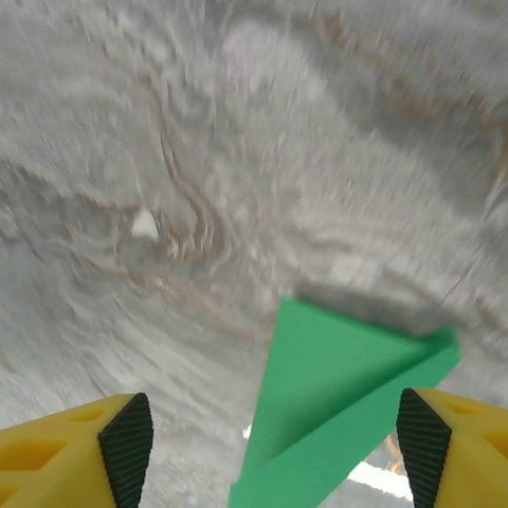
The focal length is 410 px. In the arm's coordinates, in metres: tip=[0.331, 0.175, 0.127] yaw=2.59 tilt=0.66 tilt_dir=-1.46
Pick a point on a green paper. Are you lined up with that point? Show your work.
Green paper: pixel (338, 370)
Spot straight below the gripper: (372, 344)
Error right in the image ≈ -0.017 m
Error up in the image ≈ -0.014 m
Image right, in the arm's axes = (cos(yaw), sin(yaw)) = (cos(2.59), sin(2.59)) = (-0.852, 0.524)
Image up, in the arm's axes = (-sin(yaw), cos(yaw)) = (-0.524, -0.852)
Move = error right · image right + error up · image up = -0.017 · (-0.852, 0.524) + (-0.014) · (-0.524, -0.852) = (0.022, 0.003) m
Goal = tip + move = (0.331, 0.175) + (0.022, 0.003) = (0.353, 0.178) m
Distance to move = √(0.022² + 0.003²) = 0.022 m
Lined up (within 0.02 m)? 0.022 ≥ 0.02, so no
